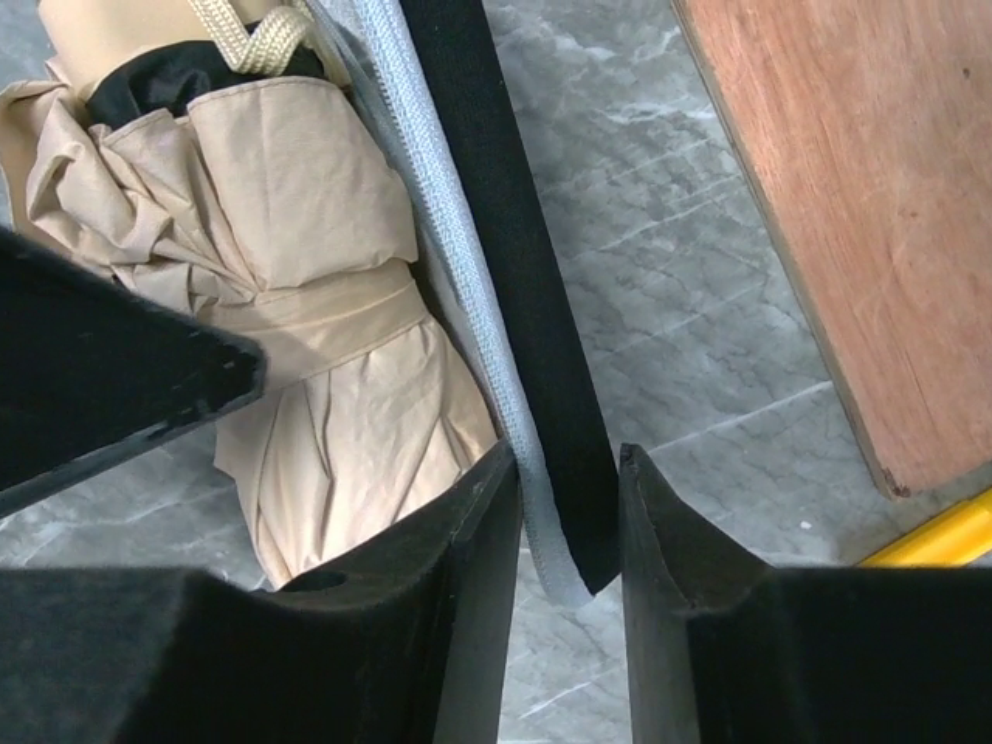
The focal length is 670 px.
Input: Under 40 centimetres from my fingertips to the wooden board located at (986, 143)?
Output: Yes
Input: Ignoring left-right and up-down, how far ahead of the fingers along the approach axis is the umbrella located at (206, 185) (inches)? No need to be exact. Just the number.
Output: 2
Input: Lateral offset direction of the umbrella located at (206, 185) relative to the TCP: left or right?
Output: left
